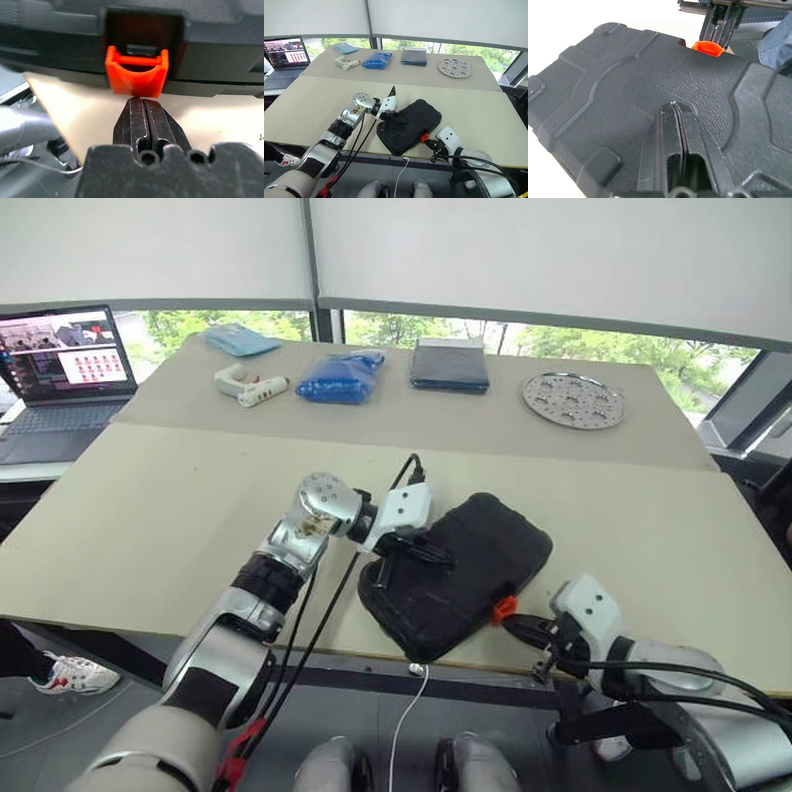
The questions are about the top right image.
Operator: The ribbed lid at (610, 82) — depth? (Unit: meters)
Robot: 0.129 m
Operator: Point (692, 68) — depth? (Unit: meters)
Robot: 0.126 m
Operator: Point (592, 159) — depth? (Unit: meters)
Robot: 0.090 m
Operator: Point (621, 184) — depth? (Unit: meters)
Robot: 0.086 m
